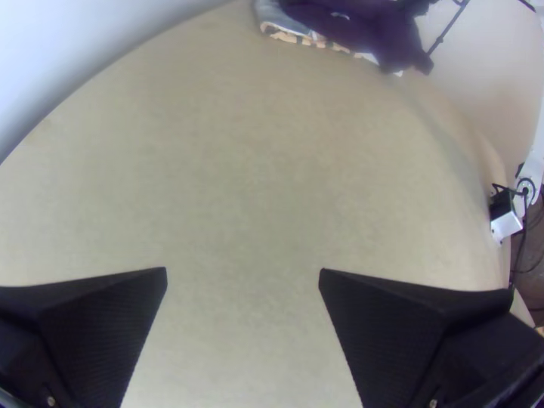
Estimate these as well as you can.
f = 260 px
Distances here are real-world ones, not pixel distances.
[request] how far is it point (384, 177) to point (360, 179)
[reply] The real-world distance between point (384, 177) and point (360, 179) is approximately 41 millimeters.
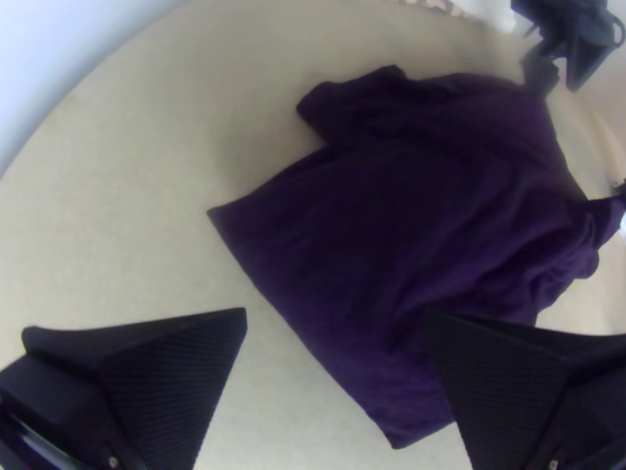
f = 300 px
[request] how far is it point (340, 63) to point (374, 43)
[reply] The real-world distance between point (340, 63) and point (374, 43) is approximately 62 millimeters.
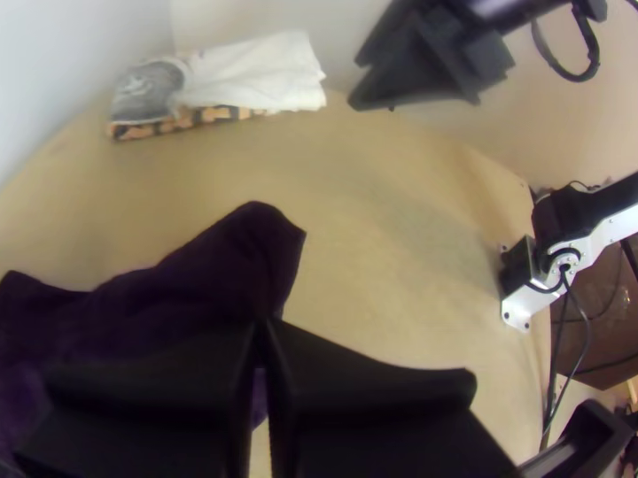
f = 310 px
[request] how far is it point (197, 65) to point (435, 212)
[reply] The real-world distance between point (197, 65) and point (435, 212) is approximately 388 millimeters.
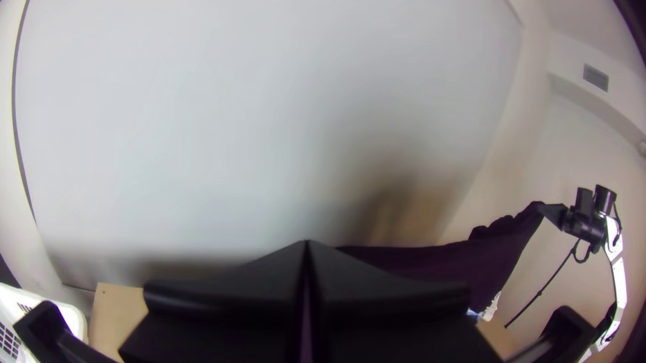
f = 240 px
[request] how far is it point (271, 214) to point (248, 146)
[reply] The real-world distance between point (271, 214) and point (248, 146) is approximately 218 millimeters.
